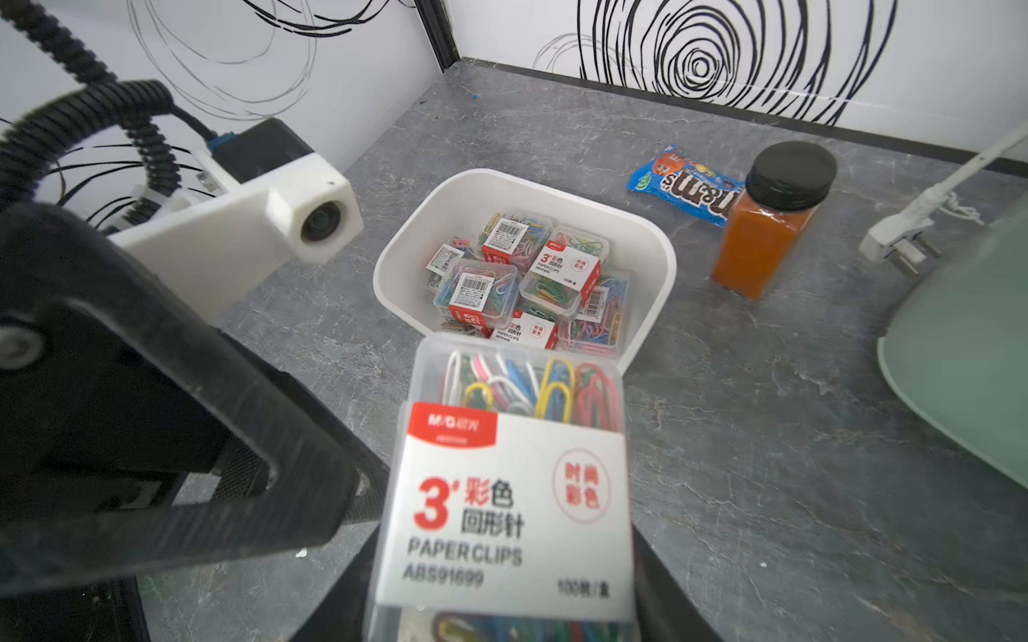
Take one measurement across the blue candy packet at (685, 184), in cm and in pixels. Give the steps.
Real size ≈ 4.4 cm
Opposite edges: (677, 206), (695, 162)
Size in pixels = sqrt((695 - 677)^2 + (206 - 162)^2) = 48 px
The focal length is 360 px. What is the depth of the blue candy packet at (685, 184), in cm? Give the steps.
Distance from the camera = focal length * real size / size in pixels = 360 * 4.4 / 48 = 33.0 cm
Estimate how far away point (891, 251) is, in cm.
25.3
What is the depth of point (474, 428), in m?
0.07
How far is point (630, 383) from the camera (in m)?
0.29
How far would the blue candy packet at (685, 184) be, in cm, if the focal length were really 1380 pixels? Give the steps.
Distance from the camera = focal length * real size / size in pixels = 1380 * 4.4 / 48 = 126.5 cm
